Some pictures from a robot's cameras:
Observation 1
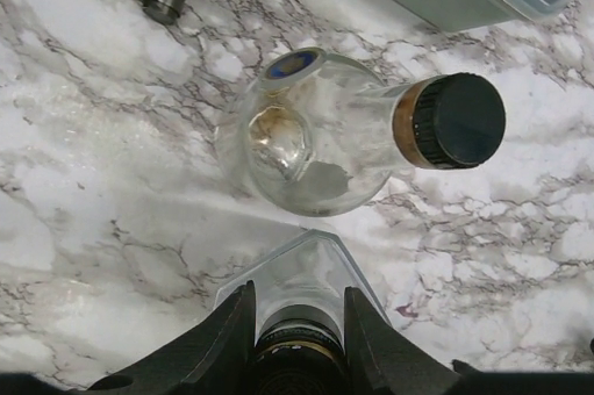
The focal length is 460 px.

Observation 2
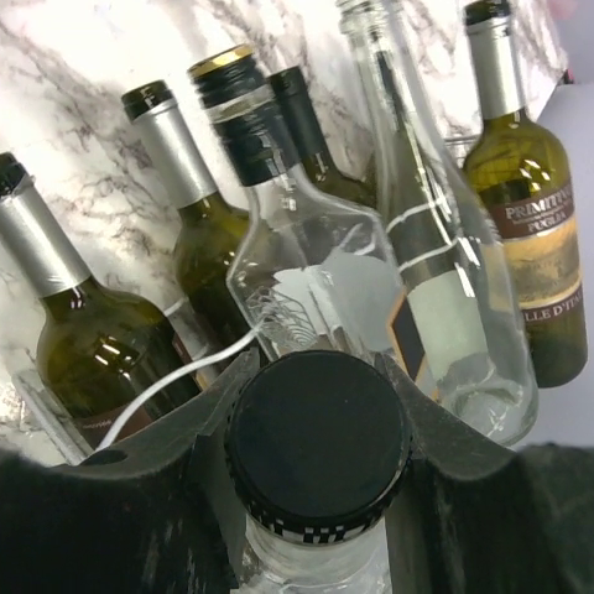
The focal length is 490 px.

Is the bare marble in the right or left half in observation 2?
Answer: left
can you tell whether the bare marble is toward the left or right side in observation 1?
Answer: left
